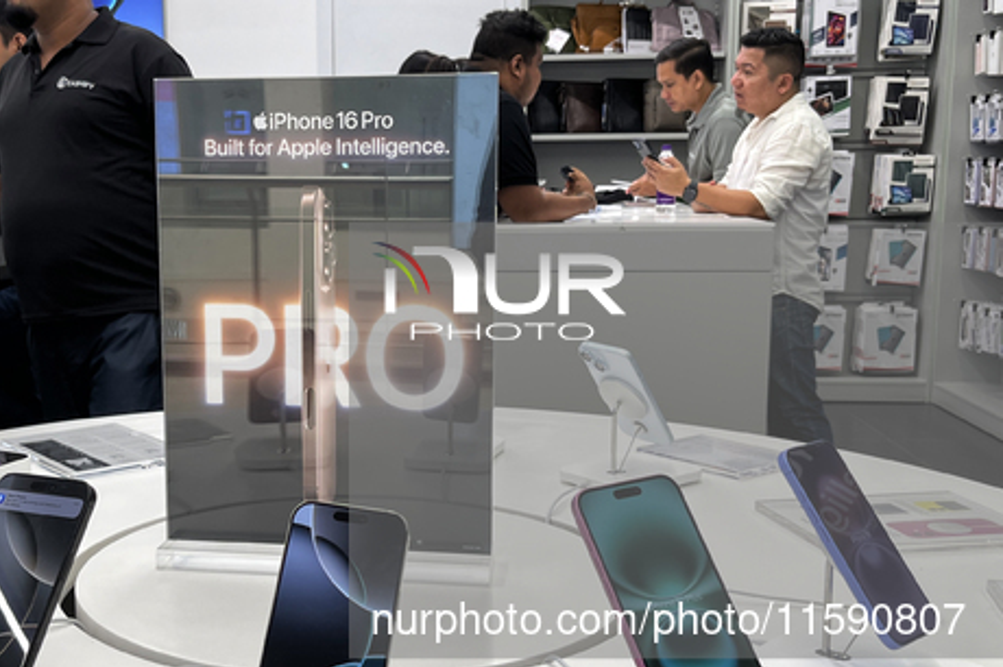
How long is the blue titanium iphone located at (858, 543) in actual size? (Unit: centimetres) 13.2 centimetres
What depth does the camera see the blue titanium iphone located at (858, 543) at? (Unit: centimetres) 98.5 centimetres
